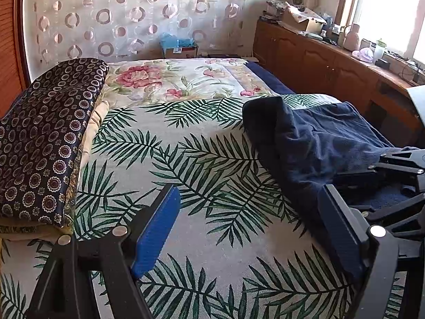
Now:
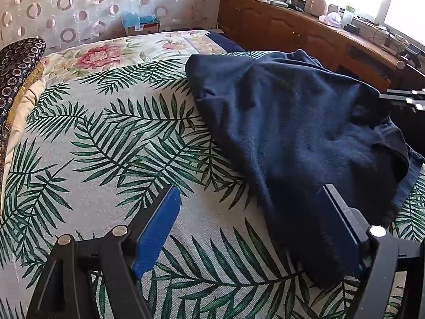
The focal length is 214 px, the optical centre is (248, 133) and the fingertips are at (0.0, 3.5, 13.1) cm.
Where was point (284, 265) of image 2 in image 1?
[339, 278]
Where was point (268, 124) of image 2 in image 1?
[322, 170]
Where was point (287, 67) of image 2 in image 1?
[336, 121]
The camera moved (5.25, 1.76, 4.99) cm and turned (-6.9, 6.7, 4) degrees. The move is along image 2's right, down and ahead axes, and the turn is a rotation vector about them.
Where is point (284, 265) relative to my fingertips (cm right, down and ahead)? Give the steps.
Match in image 1: (339, 278)
Lens distortion: too large to triangulate
Estimated depth: about 13.9 cm
Right of the camera: about 2.7 cm
Down from the camera: about 10.0 cm
From the fingertips = (right, down, depth) - fingertips = (2.7, 10.0, 13.9) - (0.0, 3.5, 13.1) = (2.7, 6.5, 0.8) cm
Would closing now pinch that exact spot? no
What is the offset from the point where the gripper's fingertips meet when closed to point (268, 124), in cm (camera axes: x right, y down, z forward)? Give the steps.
Match in image 1: (322, 170)
Lens distortion: too large to triangulate
Estimated depth: about 23.8 cm
Right of the camera = (x - centre x) * depth / focal length = (268 - 248) * 23.8 / 214 = 2.2 cm
Down from the camera = (y - centre y) * depth / focal length = (124 - 133) * 23.8 / 214 = -1.0 cm
From the fingertips = (right, down, depth) - fingertips = (2.2, -1.0, 23.8) - (0.0, 3.5, 13.1) = (2.2, -4.5, 10.7) cm
Would closing now pinch that exact spot? no
